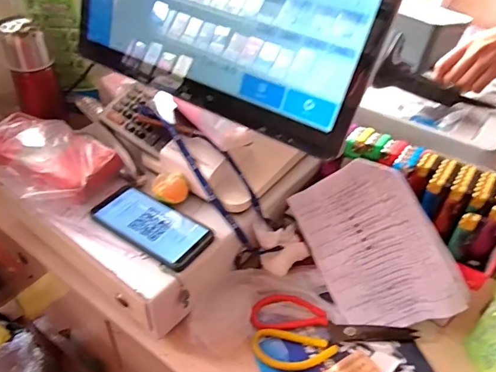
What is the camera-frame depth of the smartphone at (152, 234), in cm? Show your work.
Edge pixels: (108, 197), (199, 254)
Physical size parallel to the image plane ≈ 13.2 cm
Size in pixels = √((199 − 108)² + (254 − 197)²) = 107 px
Focal length ≈ 410 px
Depth = focal length × physical size ÷ size in pixels = 410 × 13.2 ÷ 107 = 50.6 cm
